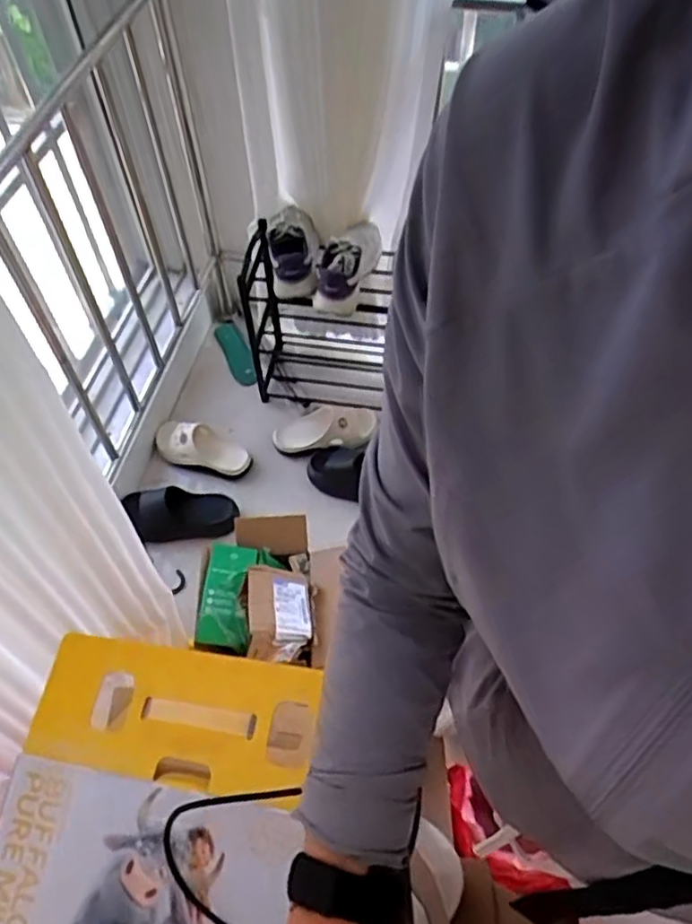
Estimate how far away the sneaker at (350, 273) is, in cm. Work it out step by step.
Edge pixels: (367, 221), (323, 312)
Real span across the view ≈ 21.3 cm
Span in pixels = √((367 − 323)² + (312 − 221)²) = 101 px
Focal length ≈ 670 px
Depth = focal length × real span / span in pixels = 670 × 21.3 / 101 = 141.3 cm
